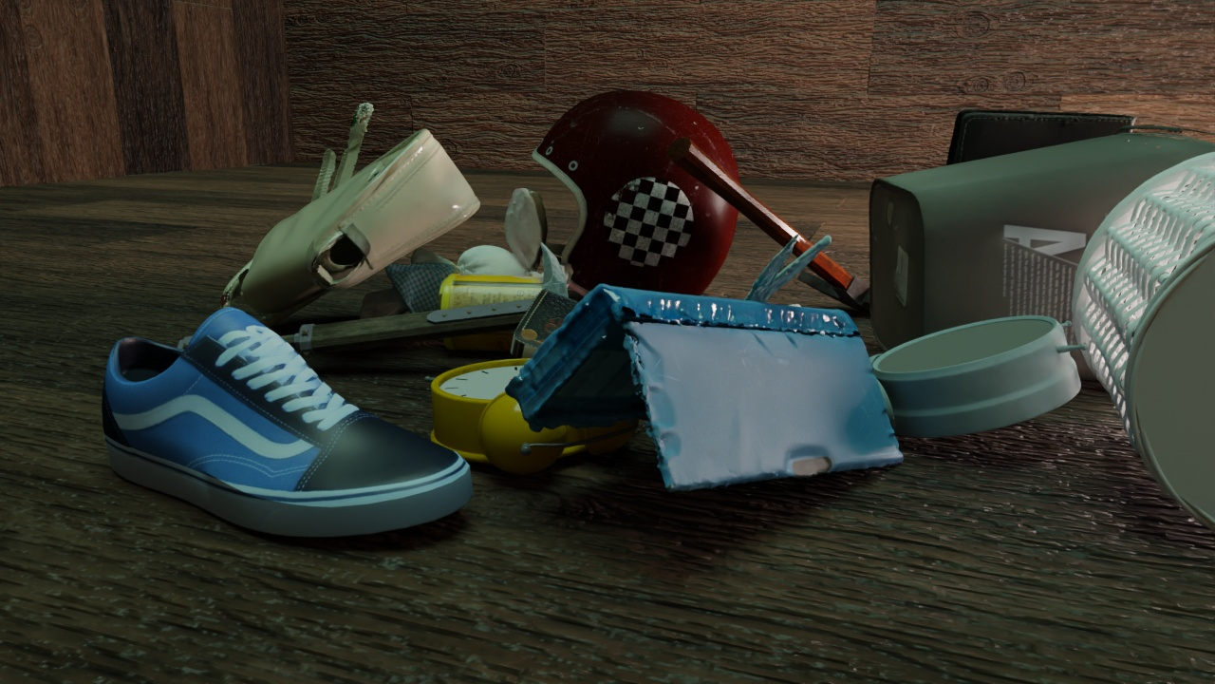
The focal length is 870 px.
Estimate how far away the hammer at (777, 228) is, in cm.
84.0
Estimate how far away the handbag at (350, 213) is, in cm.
78.0
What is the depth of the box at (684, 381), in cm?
48.4
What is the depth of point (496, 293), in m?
0.726
